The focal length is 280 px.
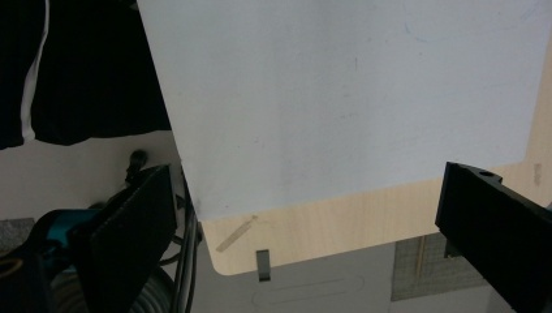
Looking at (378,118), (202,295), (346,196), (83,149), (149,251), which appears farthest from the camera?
(202,295)

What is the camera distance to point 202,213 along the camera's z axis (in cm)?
40.0

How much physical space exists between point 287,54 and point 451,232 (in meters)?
0.284

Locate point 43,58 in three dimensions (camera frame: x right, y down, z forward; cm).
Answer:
(-30.2, -12.8, 36.5)

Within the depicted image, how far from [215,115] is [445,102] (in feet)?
1.032

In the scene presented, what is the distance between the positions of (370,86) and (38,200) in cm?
125.5

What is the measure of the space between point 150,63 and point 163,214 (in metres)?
0.374

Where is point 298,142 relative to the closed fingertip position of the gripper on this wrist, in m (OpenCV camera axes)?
(0.022, -0.024, 0.268)

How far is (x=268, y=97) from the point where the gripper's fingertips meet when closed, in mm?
253

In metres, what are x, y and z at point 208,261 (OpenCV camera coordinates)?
(-0.304, 0.481, 1.291)

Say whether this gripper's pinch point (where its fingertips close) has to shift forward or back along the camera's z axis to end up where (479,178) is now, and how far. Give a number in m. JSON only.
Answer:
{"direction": "back", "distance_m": 0.027}

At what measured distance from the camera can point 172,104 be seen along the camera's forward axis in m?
0.337

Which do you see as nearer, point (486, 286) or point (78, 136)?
point (78, 136)

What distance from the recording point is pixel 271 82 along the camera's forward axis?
346mm

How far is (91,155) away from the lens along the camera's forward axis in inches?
40.45

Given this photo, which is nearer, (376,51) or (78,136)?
(376,51)

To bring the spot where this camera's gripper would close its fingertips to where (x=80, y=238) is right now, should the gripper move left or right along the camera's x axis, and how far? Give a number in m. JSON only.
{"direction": "left", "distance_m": 0.049}

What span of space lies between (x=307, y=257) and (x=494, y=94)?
1.211 ft

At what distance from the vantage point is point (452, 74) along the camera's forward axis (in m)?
0.378

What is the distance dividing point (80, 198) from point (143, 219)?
1.235 m

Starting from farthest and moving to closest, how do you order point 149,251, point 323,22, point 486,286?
point 486,286
point 323,22
point 149,251

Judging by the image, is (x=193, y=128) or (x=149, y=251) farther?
(x=193, y=128)

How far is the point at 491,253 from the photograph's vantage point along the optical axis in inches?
3.19

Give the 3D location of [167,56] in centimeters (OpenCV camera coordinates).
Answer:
(-12.2, -11.2, 31.7)

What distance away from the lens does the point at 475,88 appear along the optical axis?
0.390m

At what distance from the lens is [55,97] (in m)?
0.388

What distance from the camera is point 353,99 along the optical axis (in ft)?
1.214
